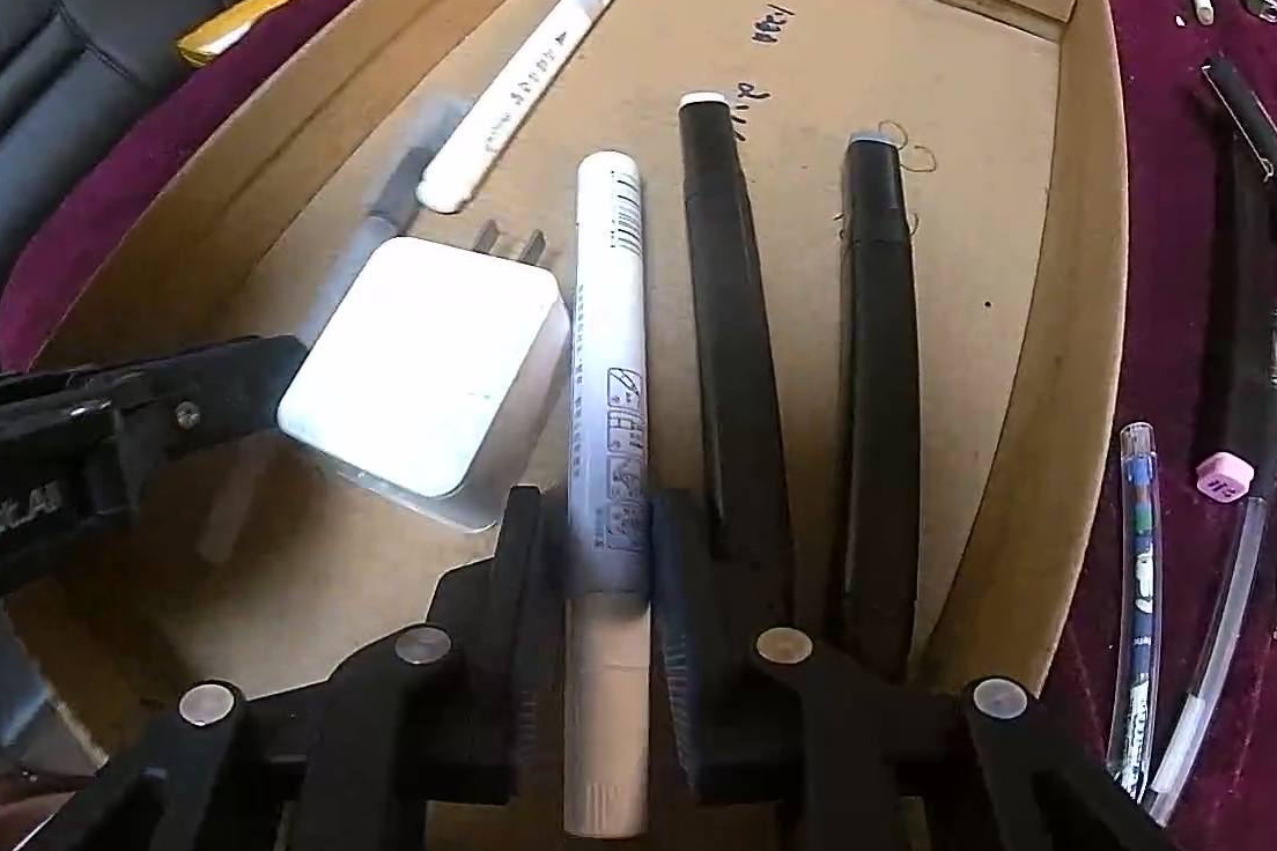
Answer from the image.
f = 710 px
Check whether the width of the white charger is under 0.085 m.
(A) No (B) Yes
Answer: (B)
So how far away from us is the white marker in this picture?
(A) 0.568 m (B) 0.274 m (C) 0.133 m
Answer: (C)
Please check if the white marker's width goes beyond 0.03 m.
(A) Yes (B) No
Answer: (B)
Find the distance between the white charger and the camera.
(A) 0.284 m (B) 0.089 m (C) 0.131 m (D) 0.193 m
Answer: (C)
